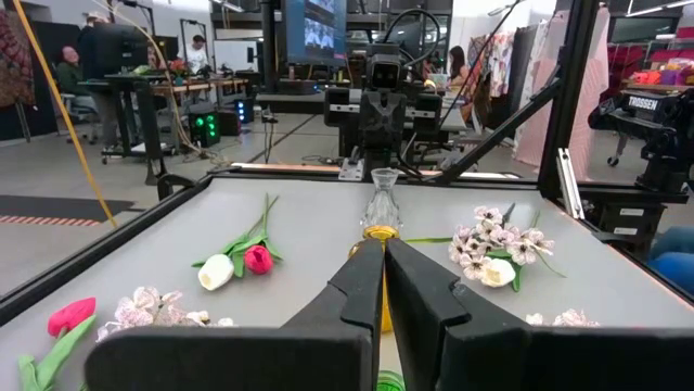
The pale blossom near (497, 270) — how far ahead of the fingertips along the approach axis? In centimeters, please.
25.4 cm
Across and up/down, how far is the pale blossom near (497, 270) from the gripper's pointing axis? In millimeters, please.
Right 158 mm / down 159 mm
